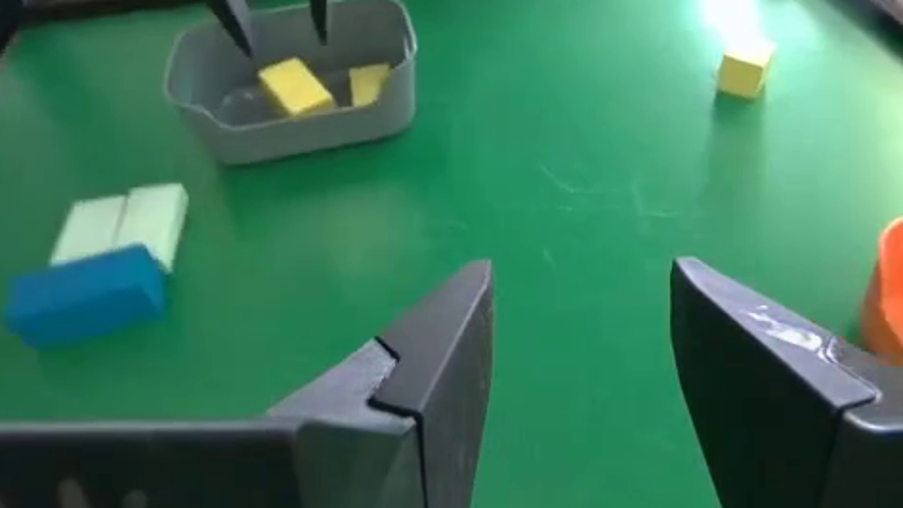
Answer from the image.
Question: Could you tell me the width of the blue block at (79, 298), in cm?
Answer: 3.9 centimetres, roughly.

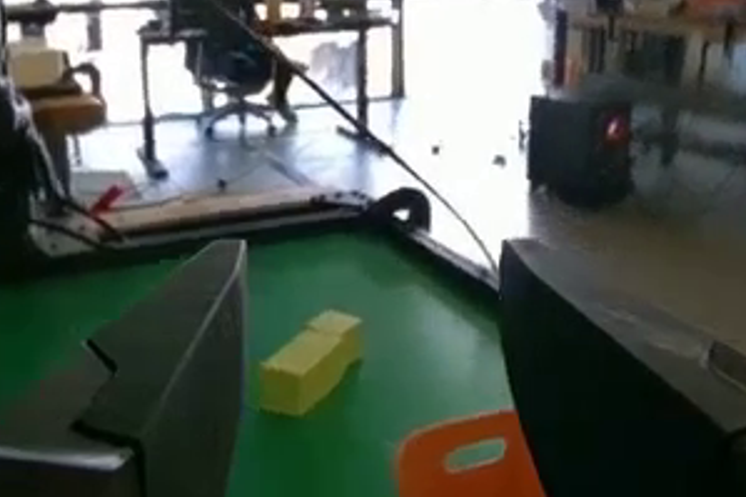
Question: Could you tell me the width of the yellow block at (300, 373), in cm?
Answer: 4.0 centimetres, roughly.

